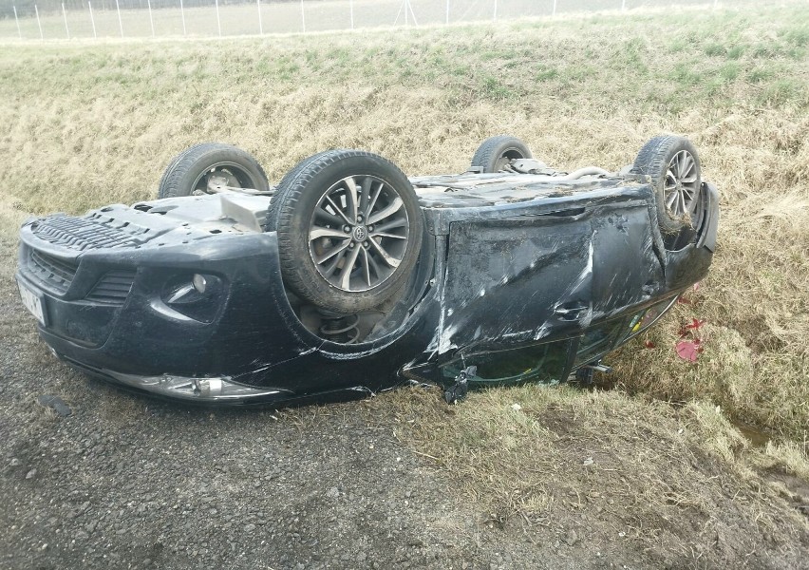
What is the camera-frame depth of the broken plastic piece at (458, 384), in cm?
326.8
